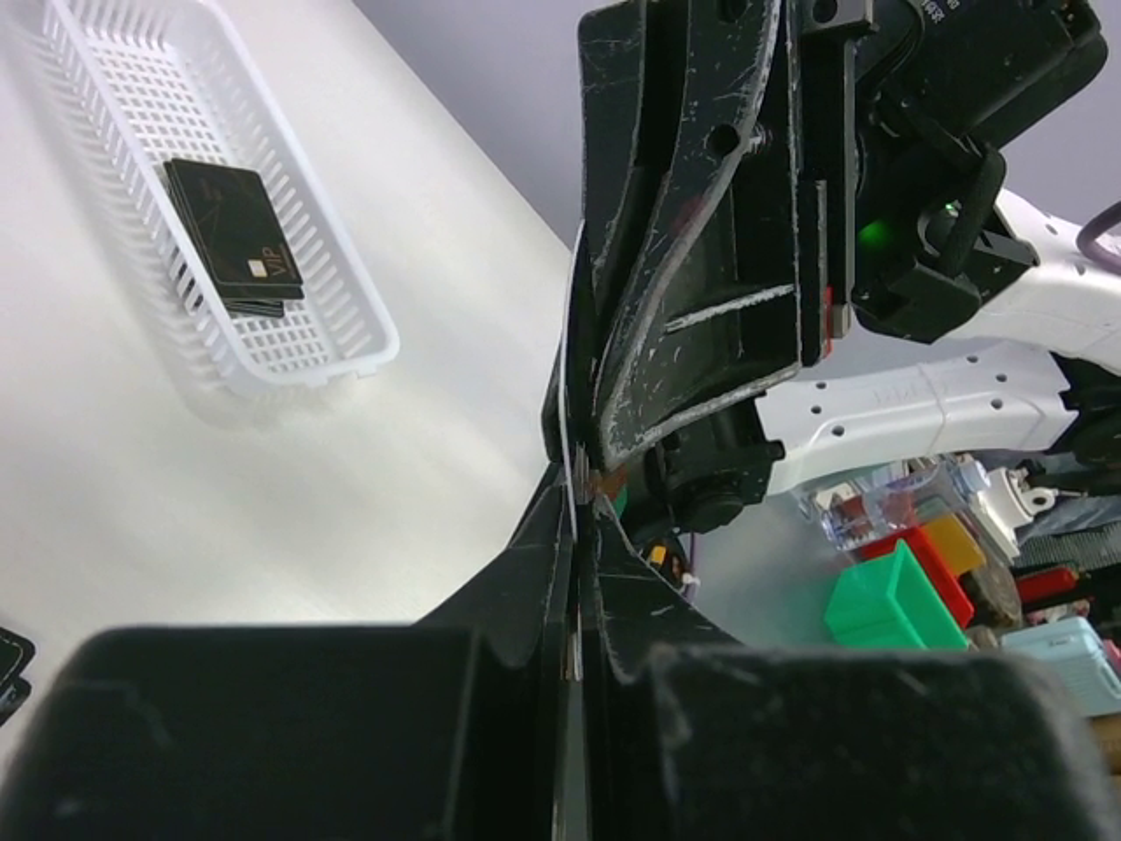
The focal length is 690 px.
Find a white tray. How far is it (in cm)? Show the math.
Location: (165, 79)
Opposite edges: (135, 225), (297, 140)
Size in pixels = √((297 - 135)² + (225 - 140)²) = 183 px
Actual size ≈ 11.0 cm
Depth = focal length × actual size / size in pixels = 690 × 11.0 / 183 = 41.5 cm
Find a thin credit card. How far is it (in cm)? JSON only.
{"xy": [223, 205], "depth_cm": 40.3}
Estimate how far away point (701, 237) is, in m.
0.170
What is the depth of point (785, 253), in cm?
17.8
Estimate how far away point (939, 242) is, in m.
0.272
